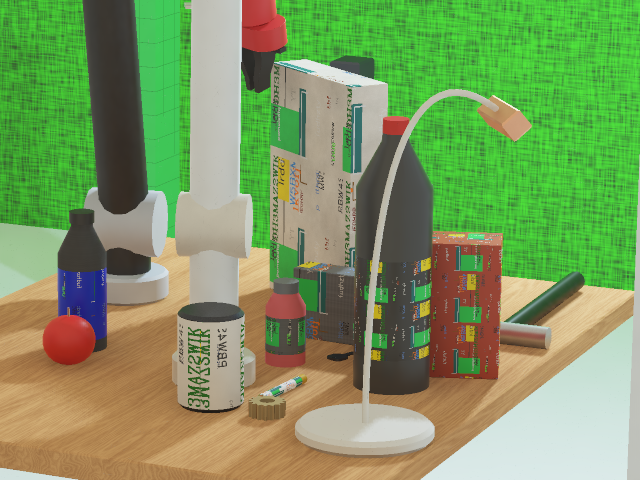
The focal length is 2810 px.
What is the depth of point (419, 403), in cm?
315.9
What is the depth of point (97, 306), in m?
3.339
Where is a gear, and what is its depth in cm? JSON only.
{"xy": [267, 408], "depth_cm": 308.6}
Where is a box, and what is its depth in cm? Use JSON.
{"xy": [319, 161], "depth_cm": 351.4}
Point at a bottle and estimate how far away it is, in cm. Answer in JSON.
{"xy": [285, 325], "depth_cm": 328.3}
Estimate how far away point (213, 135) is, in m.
3.141
